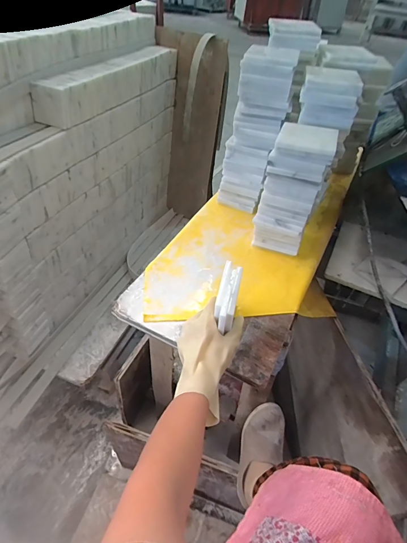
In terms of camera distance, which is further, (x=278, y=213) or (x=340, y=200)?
(x=340, y=200)

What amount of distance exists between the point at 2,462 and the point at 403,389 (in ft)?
5.198

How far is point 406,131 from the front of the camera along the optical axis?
0.613m

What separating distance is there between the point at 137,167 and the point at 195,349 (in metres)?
1.029

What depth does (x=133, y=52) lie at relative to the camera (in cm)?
120.4

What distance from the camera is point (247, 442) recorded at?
2.406 feet

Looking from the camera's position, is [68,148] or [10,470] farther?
[10,470]

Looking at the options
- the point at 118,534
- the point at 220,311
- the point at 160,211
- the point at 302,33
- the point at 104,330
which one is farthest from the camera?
the point at 160,211

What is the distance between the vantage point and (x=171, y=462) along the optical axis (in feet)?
0.958

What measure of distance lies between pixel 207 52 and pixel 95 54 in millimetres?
435

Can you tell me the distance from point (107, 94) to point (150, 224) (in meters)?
0.663

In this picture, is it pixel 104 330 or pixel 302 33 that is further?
pixel 104 330

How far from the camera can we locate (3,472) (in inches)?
41.76

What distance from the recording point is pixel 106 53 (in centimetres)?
108.3

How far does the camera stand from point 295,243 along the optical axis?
2.210ft

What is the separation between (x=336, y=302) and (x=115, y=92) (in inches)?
53.20

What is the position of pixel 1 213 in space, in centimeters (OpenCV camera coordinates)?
(-49.9, -14.2, 79.0)

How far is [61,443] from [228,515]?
615 millimetres

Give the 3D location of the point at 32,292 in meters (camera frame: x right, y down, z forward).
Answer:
(-0.524, 0.065, 0.979)

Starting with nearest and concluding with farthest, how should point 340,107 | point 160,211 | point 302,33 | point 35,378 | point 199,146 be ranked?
point 340,107, point 302,33, point 35,378, point 199,146, point 160,211

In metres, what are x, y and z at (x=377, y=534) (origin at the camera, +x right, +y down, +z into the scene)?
(0.193, 0.292, 0.356)

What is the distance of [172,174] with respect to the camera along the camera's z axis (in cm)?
159.2

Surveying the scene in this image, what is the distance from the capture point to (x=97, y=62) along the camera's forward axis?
1.061m
